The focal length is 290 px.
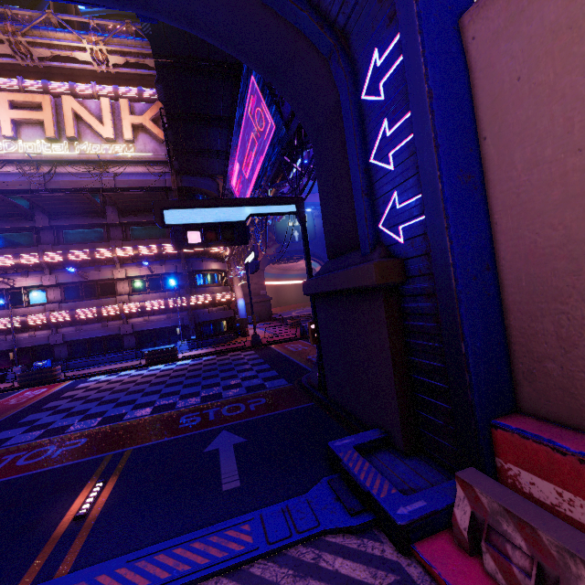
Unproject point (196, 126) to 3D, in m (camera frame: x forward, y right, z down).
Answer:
(19.70, -6.50, -11.18)

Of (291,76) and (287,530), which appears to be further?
(291,76)

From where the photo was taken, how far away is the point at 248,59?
8.70m

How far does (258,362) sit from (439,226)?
14887mm

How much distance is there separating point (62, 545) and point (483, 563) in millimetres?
6448

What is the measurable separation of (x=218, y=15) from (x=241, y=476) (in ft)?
37.5

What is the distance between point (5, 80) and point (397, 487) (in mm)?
35480

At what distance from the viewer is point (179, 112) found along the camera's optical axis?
18.1m

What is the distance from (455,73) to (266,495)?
7963 mm

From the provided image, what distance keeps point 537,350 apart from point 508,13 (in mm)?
4735

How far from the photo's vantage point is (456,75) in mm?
4613

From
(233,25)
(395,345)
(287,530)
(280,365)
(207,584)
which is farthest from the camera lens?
(280,365)

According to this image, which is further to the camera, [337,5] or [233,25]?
[233,25]

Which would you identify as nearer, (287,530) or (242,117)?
(287,530)

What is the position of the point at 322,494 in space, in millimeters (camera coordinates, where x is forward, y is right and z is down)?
(5223, 530, 3599)

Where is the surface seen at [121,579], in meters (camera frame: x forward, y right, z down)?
(4.06, -2.38, 3.99)

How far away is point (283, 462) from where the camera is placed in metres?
6.55

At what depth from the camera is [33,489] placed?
6.82 metres

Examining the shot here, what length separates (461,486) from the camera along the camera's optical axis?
152 inches

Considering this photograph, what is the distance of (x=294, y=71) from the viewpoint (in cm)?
815

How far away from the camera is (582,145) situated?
3.50 metres

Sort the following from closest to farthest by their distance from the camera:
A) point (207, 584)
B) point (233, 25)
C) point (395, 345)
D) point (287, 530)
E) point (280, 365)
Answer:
point (207, 584) < point (287, 530) < point (395, 345) < point (233, 25) < point (280, 365)

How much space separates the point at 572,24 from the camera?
3.46m
